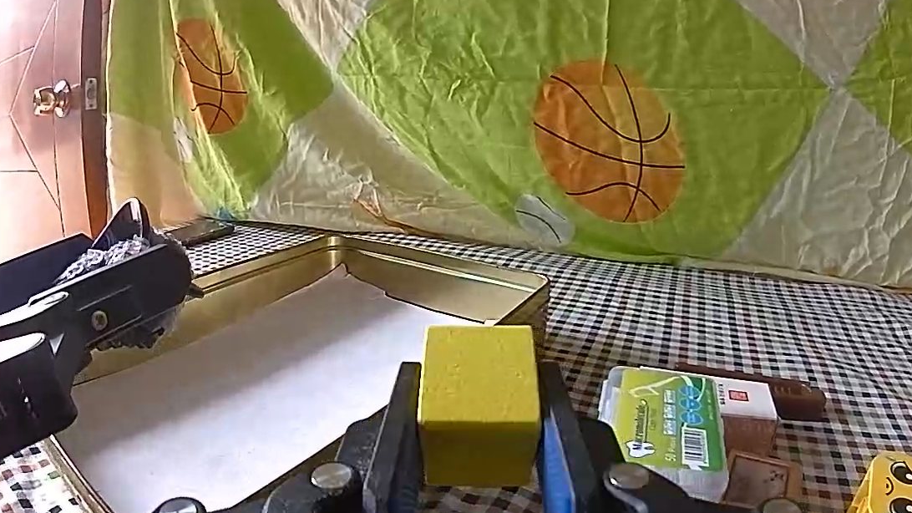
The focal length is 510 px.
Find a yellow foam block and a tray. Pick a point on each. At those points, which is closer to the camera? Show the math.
Yellow foam block: at (479, 418), depth ≈ 9.7 cm
Tray: at (484, 293), depth ≈ 36.1 cm
Depths: 9.7 < 36.1
Closer to the camera: yellow foam block
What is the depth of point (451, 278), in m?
0.374
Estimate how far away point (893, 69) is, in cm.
37.4
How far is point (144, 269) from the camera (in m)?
0.124
